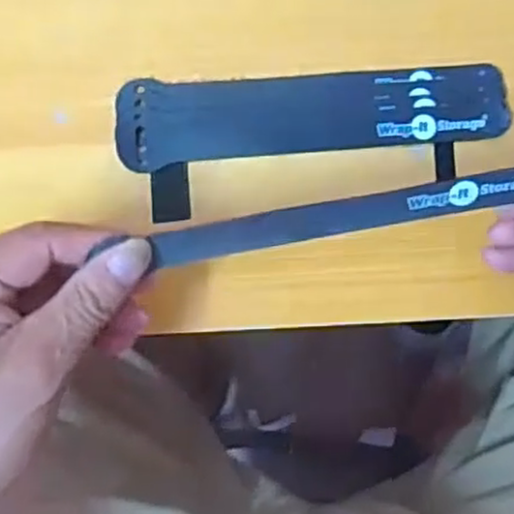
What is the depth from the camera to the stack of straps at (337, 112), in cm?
37.2
